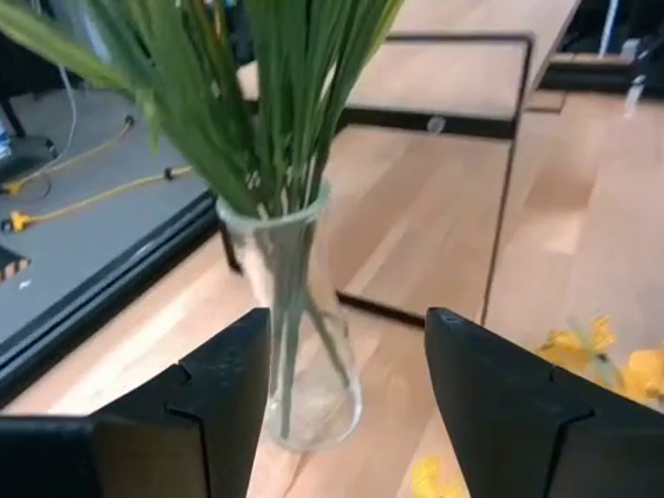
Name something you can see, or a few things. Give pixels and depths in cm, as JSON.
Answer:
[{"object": "vase", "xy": [289, 332], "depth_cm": 21.1}]

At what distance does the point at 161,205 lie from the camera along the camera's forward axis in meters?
2.157

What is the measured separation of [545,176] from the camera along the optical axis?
0.454 meters

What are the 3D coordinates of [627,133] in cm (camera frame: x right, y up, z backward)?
(32.1, 12.6, -51.3)

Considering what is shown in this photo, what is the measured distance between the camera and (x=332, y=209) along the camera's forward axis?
1.433ft

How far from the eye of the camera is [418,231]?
0.396m

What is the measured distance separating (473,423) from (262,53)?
4.74 inches

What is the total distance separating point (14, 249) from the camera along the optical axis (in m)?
1.932

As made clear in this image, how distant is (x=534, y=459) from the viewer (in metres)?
0.066

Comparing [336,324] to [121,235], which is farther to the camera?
[121,235]

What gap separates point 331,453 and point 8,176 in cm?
305.5

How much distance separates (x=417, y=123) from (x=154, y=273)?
0.247 m

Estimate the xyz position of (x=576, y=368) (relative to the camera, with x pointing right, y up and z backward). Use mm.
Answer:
(126, -62, -241)

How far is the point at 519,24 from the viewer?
345mm

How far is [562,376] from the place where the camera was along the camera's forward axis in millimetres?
72

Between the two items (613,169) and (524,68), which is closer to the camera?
(524,68)

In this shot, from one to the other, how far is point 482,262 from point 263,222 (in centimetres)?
23.6

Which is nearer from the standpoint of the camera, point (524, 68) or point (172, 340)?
point (524, 68)
